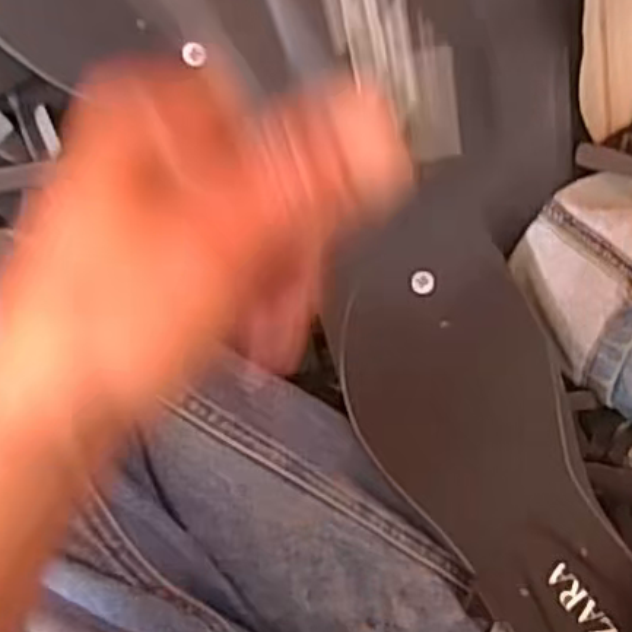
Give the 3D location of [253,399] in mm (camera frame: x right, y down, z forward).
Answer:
(-27, 39, 432)

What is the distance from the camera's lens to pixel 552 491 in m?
0.428

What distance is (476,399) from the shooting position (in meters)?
0.439

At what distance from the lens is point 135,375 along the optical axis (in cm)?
24.5

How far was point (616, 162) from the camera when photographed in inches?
17.70

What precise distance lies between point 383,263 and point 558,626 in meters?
0.196

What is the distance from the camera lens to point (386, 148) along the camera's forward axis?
0.238 m

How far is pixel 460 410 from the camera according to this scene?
440 millimetres

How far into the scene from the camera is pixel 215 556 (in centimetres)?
40.4

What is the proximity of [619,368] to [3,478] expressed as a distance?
0.291 metres

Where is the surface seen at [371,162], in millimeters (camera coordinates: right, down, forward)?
(15, -38, 238)

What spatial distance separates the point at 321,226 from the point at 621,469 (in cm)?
29.7

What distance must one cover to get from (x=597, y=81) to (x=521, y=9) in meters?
0.083

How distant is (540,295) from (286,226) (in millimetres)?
242

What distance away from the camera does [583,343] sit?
0.436m

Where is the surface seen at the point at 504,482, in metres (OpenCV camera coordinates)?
(0.092, 0.081, 0.433)

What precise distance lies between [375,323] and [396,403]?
1.58 inches

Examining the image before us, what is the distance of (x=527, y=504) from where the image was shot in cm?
43.0
